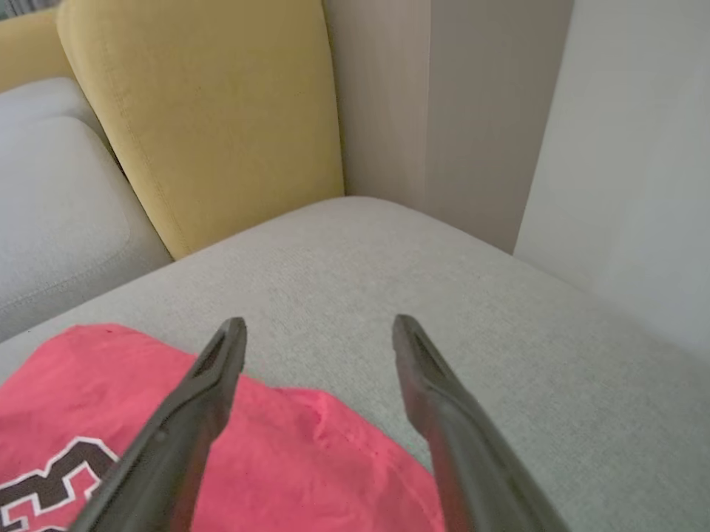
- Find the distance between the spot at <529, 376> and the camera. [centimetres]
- approx. 24.1 centimetres
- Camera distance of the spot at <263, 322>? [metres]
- approx. 0.287 metres
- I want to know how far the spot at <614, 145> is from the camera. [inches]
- approx. 21.3 inches
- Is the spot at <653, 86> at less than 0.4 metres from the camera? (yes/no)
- no
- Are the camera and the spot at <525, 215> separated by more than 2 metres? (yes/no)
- no
